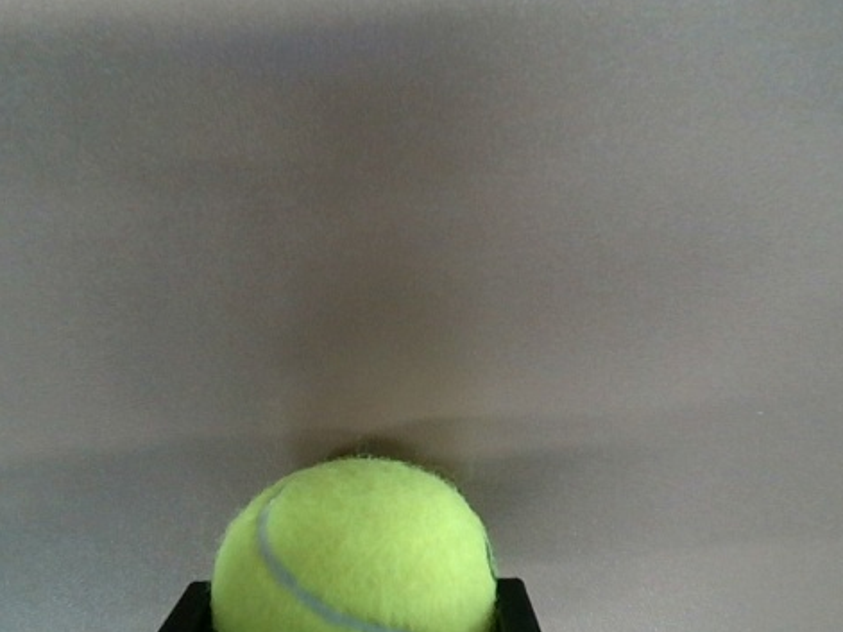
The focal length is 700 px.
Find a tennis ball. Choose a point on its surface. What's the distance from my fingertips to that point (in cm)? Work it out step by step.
Where the fingertips would meet: pixel (356, 609), depth ≈ 16.4 cm
Tennis ball: pixel (355, 579), depth ≈ 12.9 cm
Forward = object depth − fingertip depth = 12.9 − 16.4 = -3.5 cm
Right of the fingertips ≈ 0.2 cm
Down from the fingertips ≈ -1.9 cm
Total distance = √(forward² + right² + down²) = √((-3.5)² + 0.2² + (-1.9)²) = 4.0 cm
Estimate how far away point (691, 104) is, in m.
0.127
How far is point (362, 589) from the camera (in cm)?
12.8
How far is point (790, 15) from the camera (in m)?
0.120
